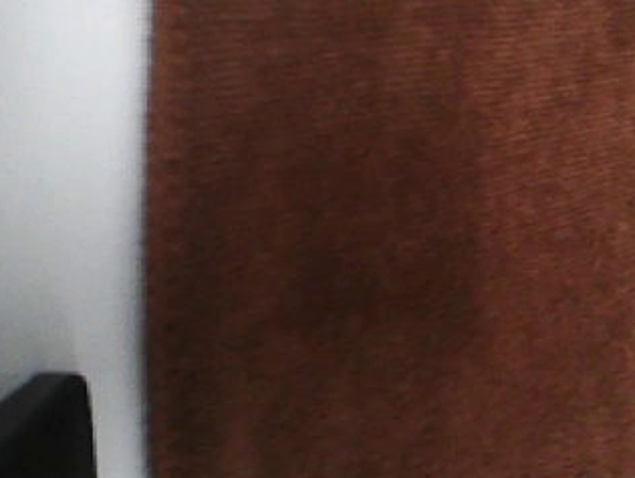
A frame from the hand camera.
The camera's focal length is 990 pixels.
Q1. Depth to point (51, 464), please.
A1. Close to 10.9 cm.

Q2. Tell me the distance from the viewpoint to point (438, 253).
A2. 15.4 cm from the camera.

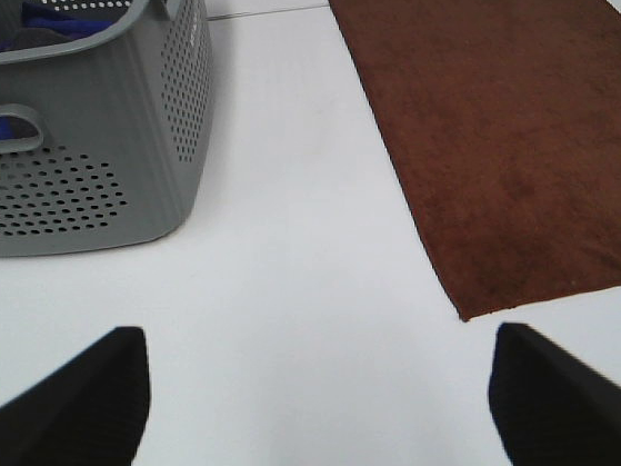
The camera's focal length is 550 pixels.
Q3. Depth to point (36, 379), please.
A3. Close to 38.5 cm.

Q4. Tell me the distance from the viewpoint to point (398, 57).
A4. 61.5 cm from the camera.

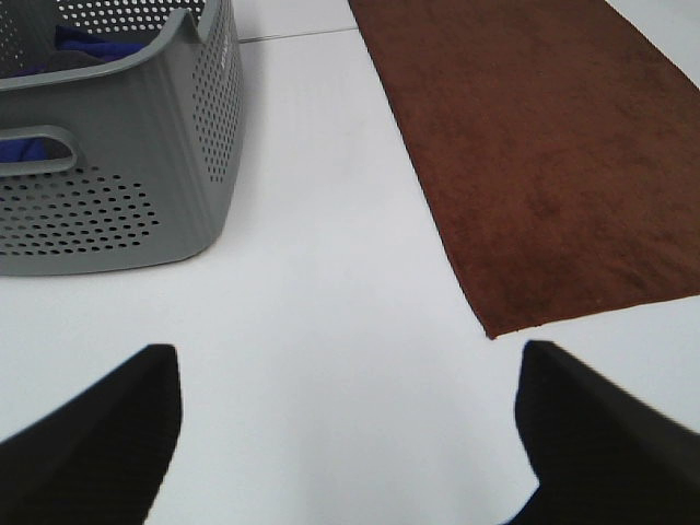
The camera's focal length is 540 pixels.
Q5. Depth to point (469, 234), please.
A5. Close to 46.7 cm.

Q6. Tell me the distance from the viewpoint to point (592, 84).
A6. 60.5 cm from the camera.

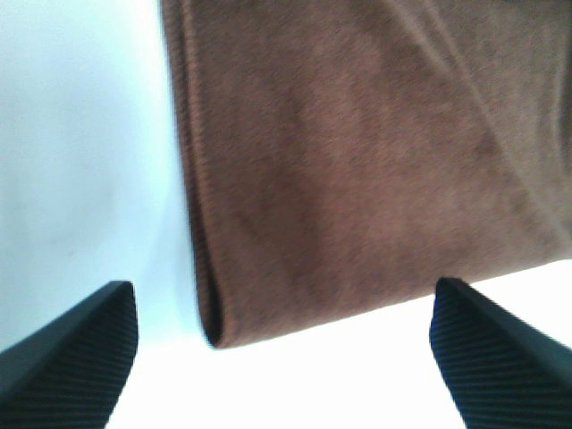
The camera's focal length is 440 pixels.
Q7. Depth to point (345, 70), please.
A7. Close to 21.6 cm.

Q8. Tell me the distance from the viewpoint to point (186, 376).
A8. 17.5 cm from the camera.

